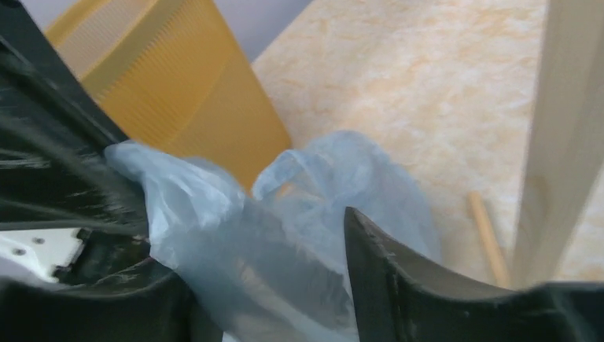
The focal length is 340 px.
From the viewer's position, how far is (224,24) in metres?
0.398

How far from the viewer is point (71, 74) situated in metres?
0.100

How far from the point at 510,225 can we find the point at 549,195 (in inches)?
10.84

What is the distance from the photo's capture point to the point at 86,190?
9.8 centimetres

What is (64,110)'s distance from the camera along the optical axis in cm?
9.4

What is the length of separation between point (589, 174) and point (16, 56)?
173mm

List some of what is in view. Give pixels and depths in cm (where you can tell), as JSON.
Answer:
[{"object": "bag", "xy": [281, 237]}, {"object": "bin", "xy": [163, 81], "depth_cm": 33.4}]

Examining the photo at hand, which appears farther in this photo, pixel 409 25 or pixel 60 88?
pixel 409 25

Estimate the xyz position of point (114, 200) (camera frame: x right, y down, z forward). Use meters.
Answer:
(-0.055, 0.009, 0.099)

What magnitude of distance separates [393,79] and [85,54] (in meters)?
0.450

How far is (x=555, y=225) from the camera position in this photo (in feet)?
0.440

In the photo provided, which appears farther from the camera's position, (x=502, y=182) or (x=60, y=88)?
(x=502, y=182)

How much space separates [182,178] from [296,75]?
0.606m

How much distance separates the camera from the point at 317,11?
0.781m

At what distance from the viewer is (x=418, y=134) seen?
1.551 ft

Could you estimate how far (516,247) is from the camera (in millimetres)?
194

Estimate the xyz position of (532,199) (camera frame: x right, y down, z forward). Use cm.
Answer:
(9.8, 1.2, 14.4)

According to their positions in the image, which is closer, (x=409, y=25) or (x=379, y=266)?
(x=379, y=266)
